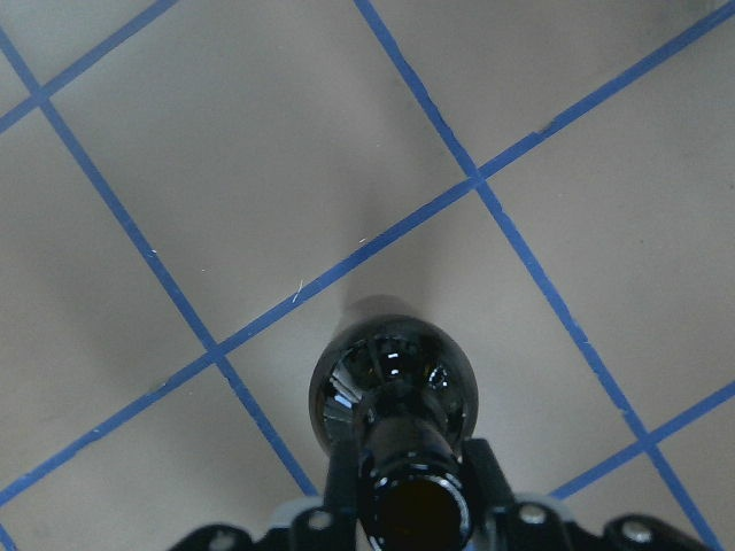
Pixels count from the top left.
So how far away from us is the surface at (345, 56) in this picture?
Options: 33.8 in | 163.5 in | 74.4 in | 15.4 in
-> 15.4 in
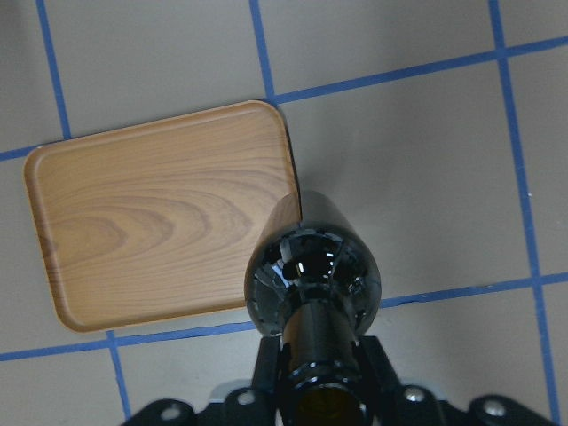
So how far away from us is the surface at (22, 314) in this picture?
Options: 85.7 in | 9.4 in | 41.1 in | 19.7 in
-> 19.7 in
